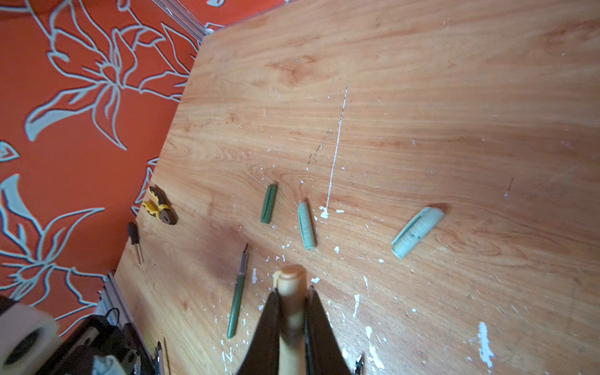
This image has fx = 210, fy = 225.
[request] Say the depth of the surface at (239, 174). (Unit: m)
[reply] 0.393 m.
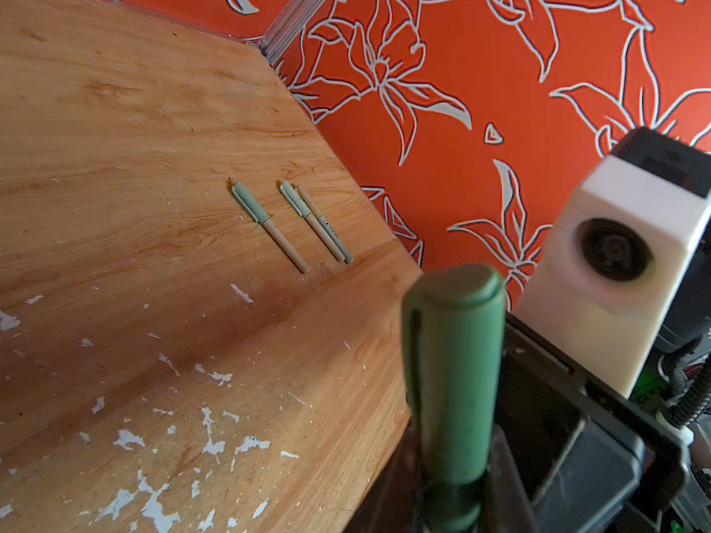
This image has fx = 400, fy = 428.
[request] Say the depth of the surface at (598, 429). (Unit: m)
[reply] 0.117 m.
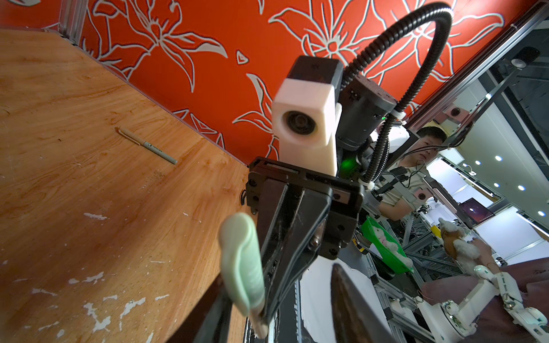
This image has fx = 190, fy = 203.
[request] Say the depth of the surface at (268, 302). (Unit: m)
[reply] 0.095 m.
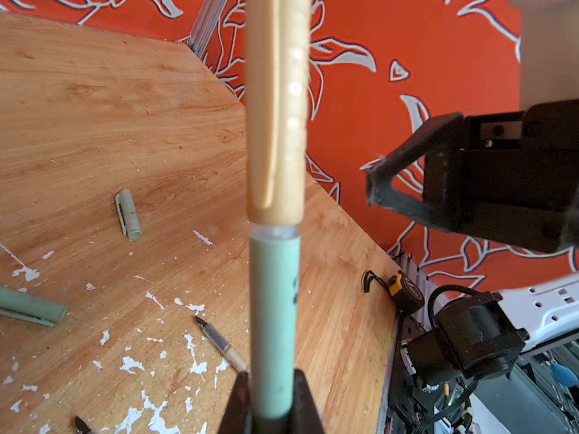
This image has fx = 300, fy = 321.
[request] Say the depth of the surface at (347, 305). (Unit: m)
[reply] 0.472 m.
